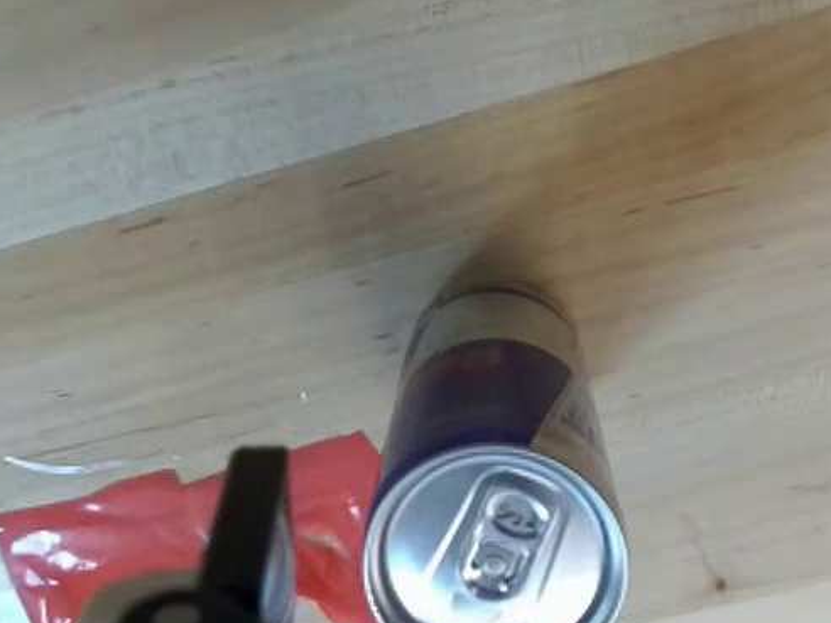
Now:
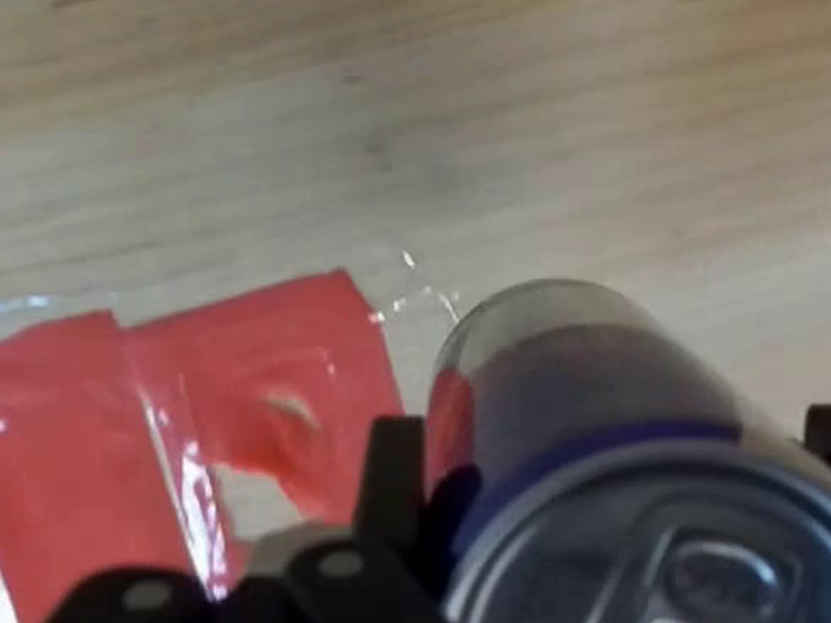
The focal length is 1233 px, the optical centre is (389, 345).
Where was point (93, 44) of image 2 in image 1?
[152, 263]
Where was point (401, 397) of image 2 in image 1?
hidden
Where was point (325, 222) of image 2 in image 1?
[345, 394]
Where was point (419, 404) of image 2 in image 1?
hidden
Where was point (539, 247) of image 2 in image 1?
hidden
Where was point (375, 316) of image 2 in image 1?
hidden
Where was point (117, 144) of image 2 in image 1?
[174, 339]
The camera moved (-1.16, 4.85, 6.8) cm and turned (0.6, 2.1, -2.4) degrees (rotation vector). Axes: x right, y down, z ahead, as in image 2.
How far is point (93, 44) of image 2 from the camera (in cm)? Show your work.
In image 1: (152, 263)
Lens distortion: small
With the camera's turn undone = (152, 263) rotated by (-0.6, -2.1, 2.4) degrees = (108, 265)
Shift in y = 265 − 44 = 221 px
Pixels from centre = 265 − 345 = -80 px
Depth = (focal length × move down − pixels from centre × move ahead) / shift = (1233 × 4.85 − (-80) × 6.8) / 221 = (5980.05 − (-544)) / 221 = 6524.05 / 221 = 29.5 cm
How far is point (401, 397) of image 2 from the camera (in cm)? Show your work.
In image 1: hidden, so can't triangulate
Depth by eye ≈ 31.5 cm
